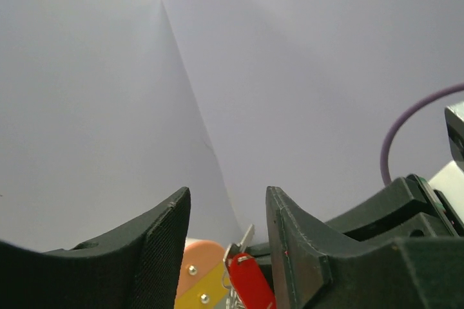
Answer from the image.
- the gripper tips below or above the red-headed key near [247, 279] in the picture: above
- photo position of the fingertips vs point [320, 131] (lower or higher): lower
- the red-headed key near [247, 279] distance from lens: 7 inches
